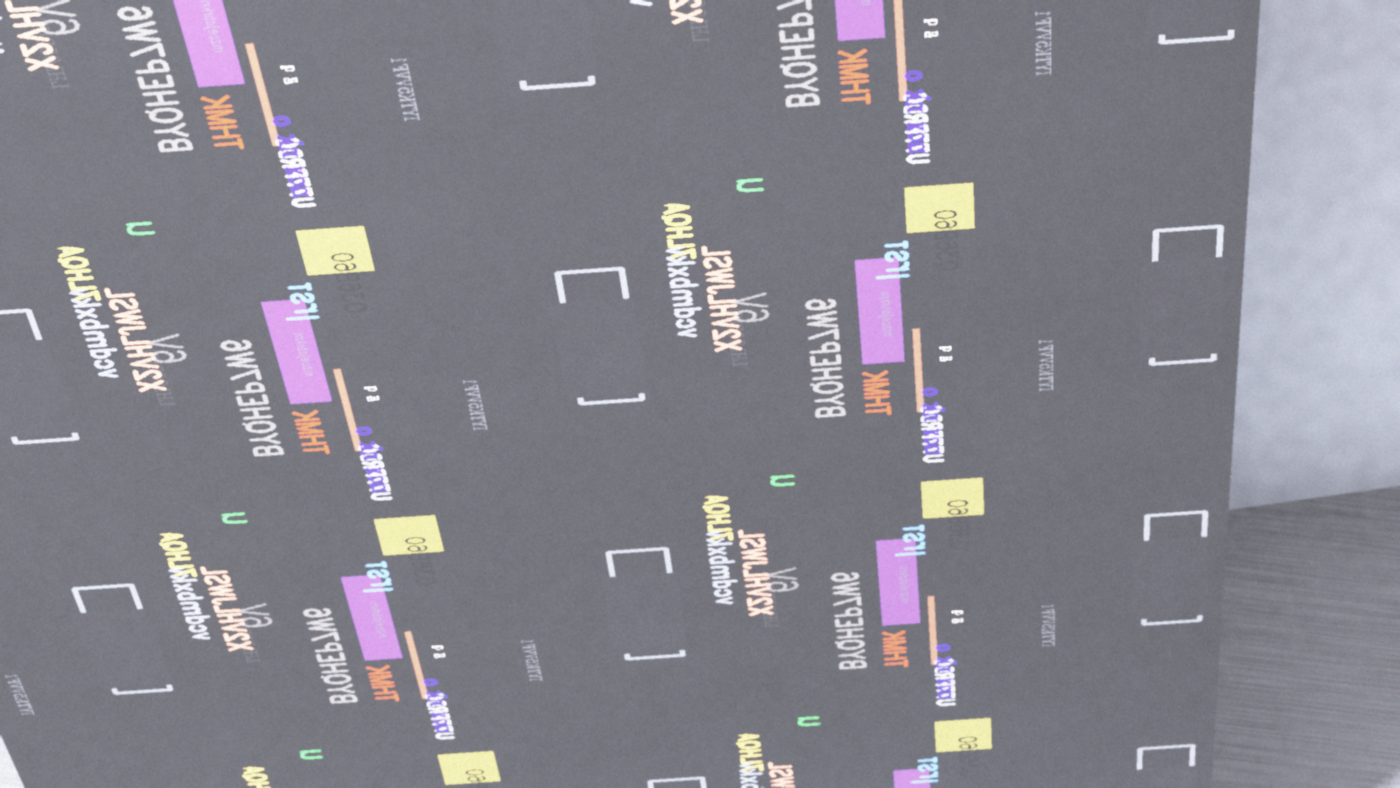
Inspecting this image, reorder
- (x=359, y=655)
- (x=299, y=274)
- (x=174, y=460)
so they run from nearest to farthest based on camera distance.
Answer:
(x=299, y=274)
(x=174, y=460)
(x=359, y=655)

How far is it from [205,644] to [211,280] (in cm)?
10.2

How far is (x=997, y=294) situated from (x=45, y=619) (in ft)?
0.511

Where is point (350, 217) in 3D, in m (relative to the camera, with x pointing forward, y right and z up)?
(0.584, -0.044, 0.022)

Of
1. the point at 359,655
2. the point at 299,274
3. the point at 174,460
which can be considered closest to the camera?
the point at 299,274

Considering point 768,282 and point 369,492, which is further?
point 369,492

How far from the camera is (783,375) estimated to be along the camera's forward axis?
0.622m

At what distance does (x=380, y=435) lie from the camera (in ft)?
2.073

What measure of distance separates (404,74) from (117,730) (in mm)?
181

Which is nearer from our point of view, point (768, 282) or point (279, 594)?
point (768, 282)

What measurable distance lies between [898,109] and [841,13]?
2.2 centimetres

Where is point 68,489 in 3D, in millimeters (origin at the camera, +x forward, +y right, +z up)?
(641, -86, -13)

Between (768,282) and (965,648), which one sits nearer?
(768,282)

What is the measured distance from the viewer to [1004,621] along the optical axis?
2.254 feet

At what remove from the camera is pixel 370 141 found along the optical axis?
1.867 ft

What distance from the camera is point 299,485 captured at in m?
0.643

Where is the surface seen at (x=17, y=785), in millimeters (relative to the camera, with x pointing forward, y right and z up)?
(816, -119, -68)

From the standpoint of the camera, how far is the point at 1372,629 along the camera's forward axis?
813 mm

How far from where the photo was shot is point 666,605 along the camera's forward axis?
2.225 ft

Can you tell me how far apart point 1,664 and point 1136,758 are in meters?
0.176

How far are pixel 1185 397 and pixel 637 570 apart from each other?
0.087 m

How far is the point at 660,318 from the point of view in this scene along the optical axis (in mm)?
608

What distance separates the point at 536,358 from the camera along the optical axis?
61.6cm
